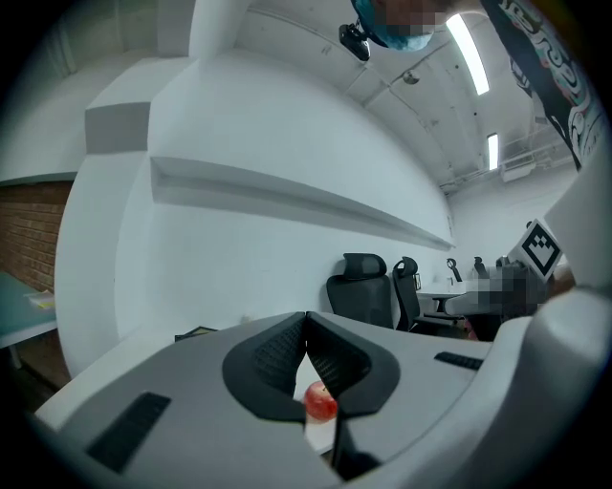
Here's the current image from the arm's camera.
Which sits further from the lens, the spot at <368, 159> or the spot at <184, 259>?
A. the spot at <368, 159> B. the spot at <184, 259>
A.
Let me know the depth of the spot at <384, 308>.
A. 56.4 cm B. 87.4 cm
B.
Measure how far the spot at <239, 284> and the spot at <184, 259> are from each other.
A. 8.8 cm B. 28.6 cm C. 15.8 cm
B.
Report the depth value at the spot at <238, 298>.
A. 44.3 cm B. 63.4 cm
B.
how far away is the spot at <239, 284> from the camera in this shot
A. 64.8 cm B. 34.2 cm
A.
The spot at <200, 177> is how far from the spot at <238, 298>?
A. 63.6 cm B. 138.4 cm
A.
